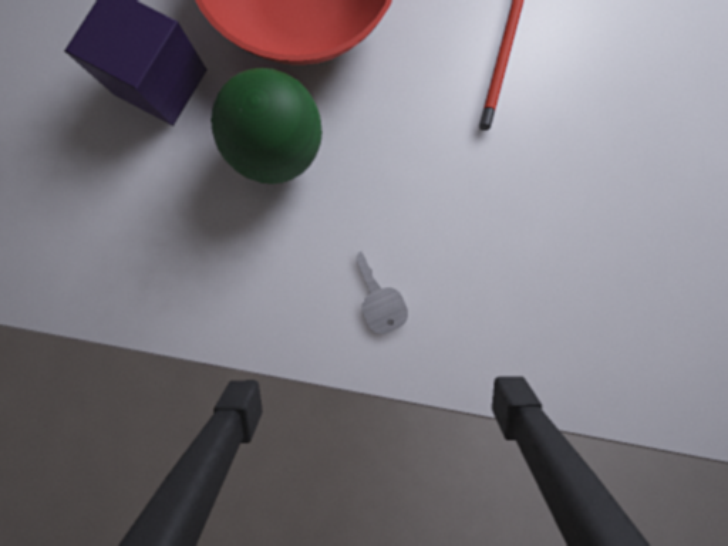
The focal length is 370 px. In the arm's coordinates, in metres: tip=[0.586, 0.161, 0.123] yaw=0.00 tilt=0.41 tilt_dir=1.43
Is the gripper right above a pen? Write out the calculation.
Pen: at (501, 64)
Where the gripper would land: (365, 357)
Offset right in the image: about 0.086 m
Offset up in the image: about 0.175 m
Image right, in the arm's axes = (cos(yaw), sin(yaw)) = (cos(0.00), sin(0.00)) = (1.000, 0.000)
Image up, in the arm's axes = (-sin(yaw), cos(yaw)) = (0.000, 1.000)
Move = offset right * image right + offset up * image up = 0.086 * (1.000, 0.000) + 0.175 * (0.000, 1.000) = (0.086, 0.175) m
Goal = tip + move = (0.586, 0.161) + (0.086, 0.175) = (0.672, 0.336) m
Distance to move = sqrt(0.086^2 + 0.175^2) = 0.195 m
Lined up (within 0.02 m)? 0.195 >= 0.02, so no
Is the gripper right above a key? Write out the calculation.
Key: at (381, 302)
Where the gripper would land: (365, 357)
Offset right in the image: about 0.010 m
Offset up in the image: about 0.032 m
Image right, in the arm's axes = (cos(yaw), sin(yaw)) = (cos(0.00), sin(0.00)) = (1.000, 0.000)
Image up, in the arm's axes = (-sin(yaw), cos(yaw)) = (0.000, 1.000)
Move = offset right * image right + offset up * image up = 0.010 * (1.000, 0.000) + 0.032 * (0.000, 1.000) = (0.010, 0.032) m
Goal = tip + move = (0.586, 0.161) + (0.010, 0.032) = (0.596, 0.193) m
Distance to move = sqrt(0.010^2 + 0.032^2) = 0.034 m
Lined up (within 0.02 m)? 0.034 >= 0.02, so no
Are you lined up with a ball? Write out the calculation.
Ball: at (266, 125)
Where the gripper would land: (365, 357)
Offset right in the image: about -0.046 m
Offset up in the image: about 0.114 m
Image right, in the arm's axes = (cos(yaw), sin(yaw)) = (cos(0.00), sin(0.00)) = (1.000, 0.000)
Image up, in the arm's axes = (-sin(yaw), cos(yaw)) = (0.000, 1.000)
Move = offset right * image right + offset up * image up = -0.046 * (1.000, 0.000) + 0.114 * (0.000, 1.000) = (-0.046, 0.114) m
Goal = tip + move = (0.586, 0.161) + (-0.046, 0.114) = (0.540, 0.275) m
Distance to move = sqrt((-0.046)^2 + 0.114^2) = 0.123 m
Lined up (within 0.02 m)? 0.123 >= 0.02, so no
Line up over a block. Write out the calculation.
Block: at (138, 56)
Where the gripper would land: (365, 357)
Offset right in the image: about -0.112 m
Offset up in the image: about 0.156 m
Image right, in the arm's axes = (cos(yaw), sin(yaw)) = (cos(0.00), sin(0.00)) = (1.000, 0.000)
Image up, in the arm's axes = (-sin(yaw), cos(yaw)) = (0.000, 1.000)
Move = offset right * image right + offset up * image up = -0.112 * (1.000, 0.000) + 0.156 * (0.000, 1.000) = (-0.112, 0.156) m
Goal = tip + move = (0.586, 0.161) + (-0.112, 0.156) = (0.474, 0.317) m
Distance to move = sqrt((-0.112)^2 + 0.156^2) = 0.192 m
Lined up before the move (within 0.02 m)? 0.192 >= 0.02, so no
